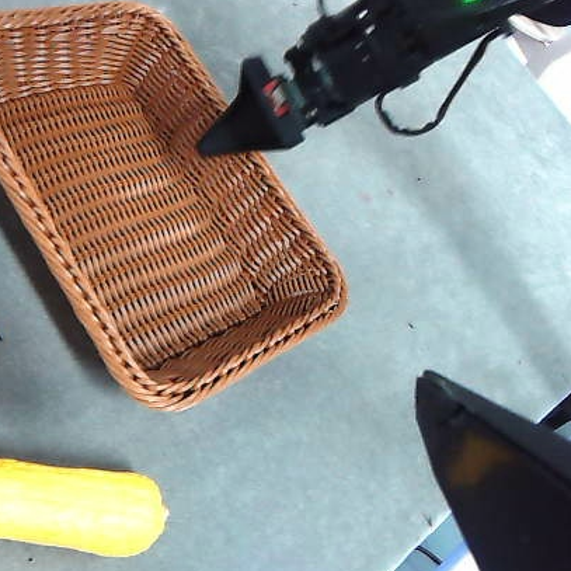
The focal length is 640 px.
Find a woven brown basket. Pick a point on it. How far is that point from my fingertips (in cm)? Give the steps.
Where the fingertips would meet: at (203, 395), depth ≈ 13.3 cm
Woven brown basket: at (195, 272), depth ≈ 47.6 cm
Ahead = object depth − fingertip depth = 47.6 − 13.3 = 34.3 cm
Right of the fingertips ≈ -0.6 cm
Down from the fingertips ≈ -2.2 cm
Straight-line distance = √(ahead² + right² + down²) = √(34.3² + (-0.6)² + (-2.2)²) = 34.4 cm
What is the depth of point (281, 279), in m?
0.480
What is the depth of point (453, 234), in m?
0.644
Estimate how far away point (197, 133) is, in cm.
50.9
